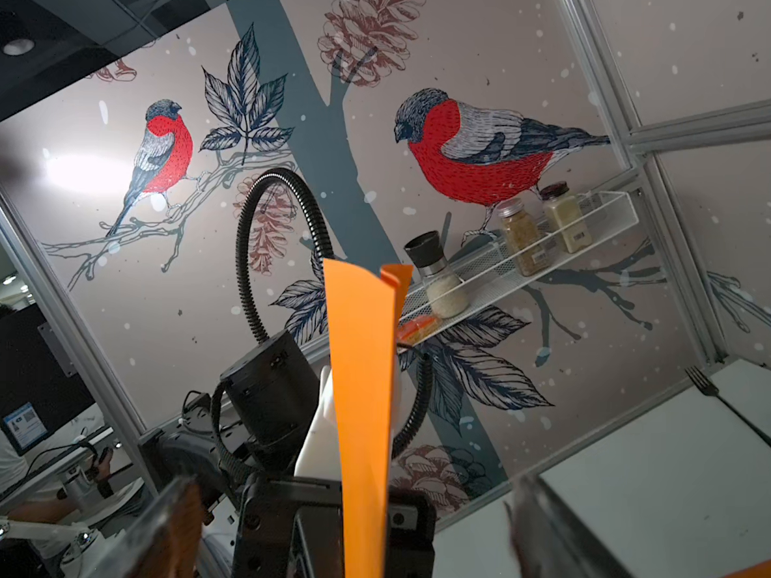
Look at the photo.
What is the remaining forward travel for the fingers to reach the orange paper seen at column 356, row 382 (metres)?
Approx. 0.050 metres.
